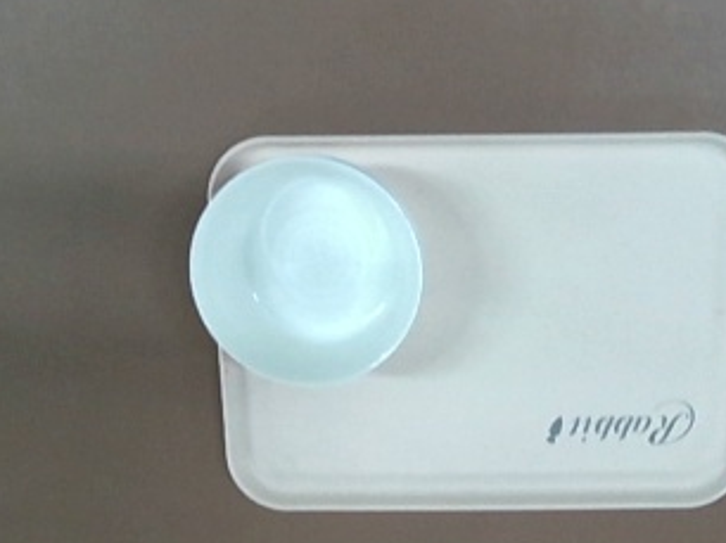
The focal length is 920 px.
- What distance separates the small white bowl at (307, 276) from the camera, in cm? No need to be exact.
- 51 centimetres.
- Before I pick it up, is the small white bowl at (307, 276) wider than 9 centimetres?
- Yes.
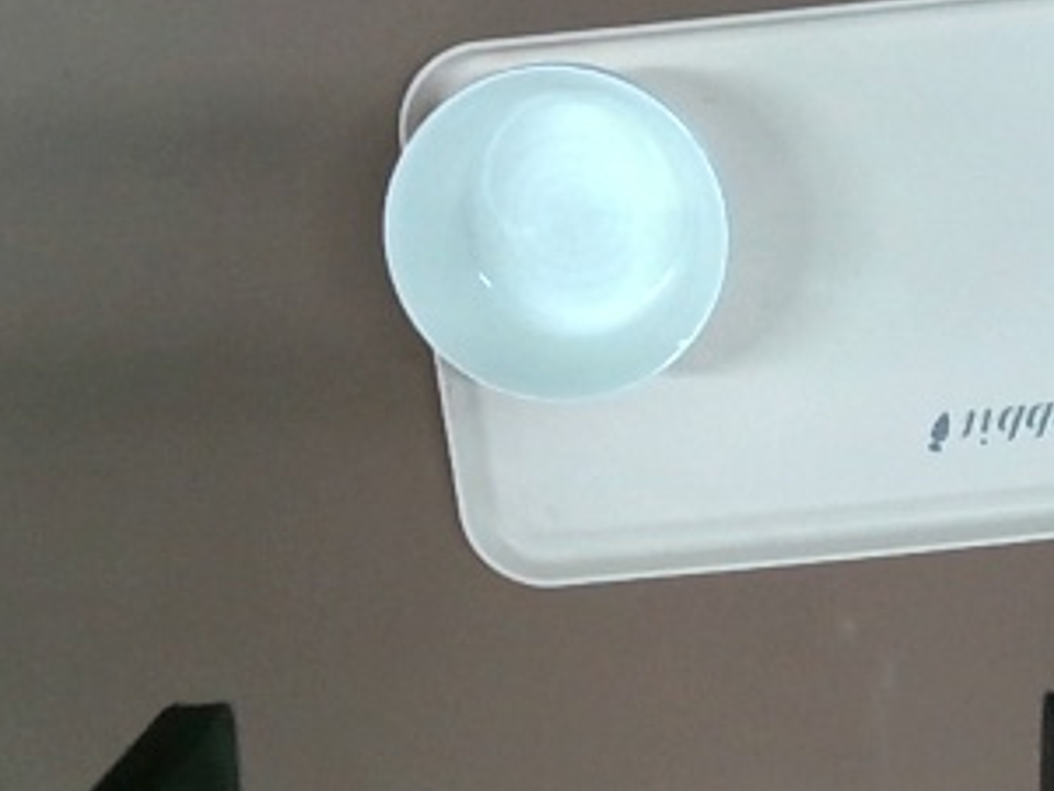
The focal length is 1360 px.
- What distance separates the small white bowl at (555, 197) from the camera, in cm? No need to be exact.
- 51 centimetres.
